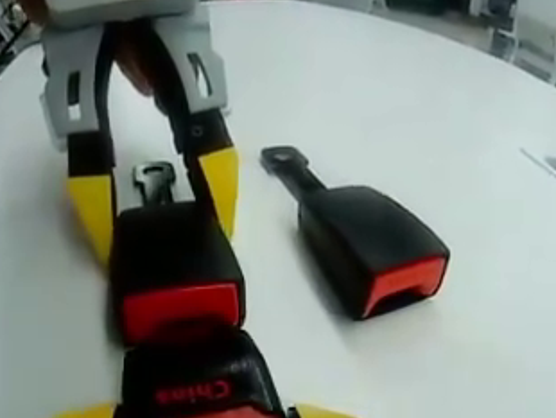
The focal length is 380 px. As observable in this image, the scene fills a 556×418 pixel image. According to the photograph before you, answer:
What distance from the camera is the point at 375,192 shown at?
202 mm

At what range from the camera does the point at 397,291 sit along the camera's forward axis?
157mm

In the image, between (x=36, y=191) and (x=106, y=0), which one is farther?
(x=36, y=191)

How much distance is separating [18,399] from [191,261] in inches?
3.62

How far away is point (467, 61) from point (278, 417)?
846mm

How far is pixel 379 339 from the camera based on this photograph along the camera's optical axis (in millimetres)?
154

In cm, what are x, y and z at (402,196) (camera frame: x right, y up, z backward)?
(8.6, 1.0, -25.2)

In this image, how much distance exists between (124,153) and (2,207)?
0.347 ft

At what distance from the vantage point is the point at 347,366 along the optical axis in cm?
14.2

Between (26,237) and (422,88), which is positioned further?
(422,88)

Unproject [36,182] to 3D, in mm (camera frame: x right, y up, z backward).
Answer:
(-180, 25, -245)

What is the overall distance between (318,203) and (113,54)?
0.463 ft

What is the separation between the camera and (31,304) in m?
0.15

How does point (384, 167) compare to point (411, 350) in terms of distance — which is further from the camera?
point (384, 167)

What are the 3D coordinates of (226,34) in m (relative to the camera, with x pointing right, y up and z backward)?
(-0.094, 0.382, -0.765)

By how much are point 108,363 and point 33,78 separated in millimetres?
585

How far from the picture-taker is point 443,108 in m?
0.43

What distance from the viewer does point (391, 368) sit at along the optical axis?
0.14m

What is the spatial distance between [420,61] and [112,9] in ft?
2.08

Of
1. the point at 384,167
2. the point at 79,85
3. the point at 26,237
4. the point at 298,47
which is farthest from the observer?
the point at 298,47

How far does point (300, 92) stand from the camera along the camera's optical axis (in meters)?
0.42

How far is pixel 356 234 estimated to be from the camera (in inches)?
6.62

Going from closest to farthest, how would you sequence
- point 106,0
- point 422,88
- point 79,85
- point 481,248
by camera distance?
point 106,0 < point 79,85 < point 481,248 < point 422,88
